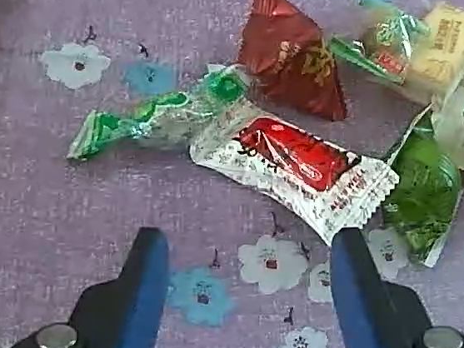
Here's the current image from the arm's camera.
### Need the snacks's length. No need to be exact. Reply in plain English.
6 centimetres.

### Where along the depth axis is the snacks, counting from the camera? No need to be exact. Reply in plain English.
22 centimetres, roughly.

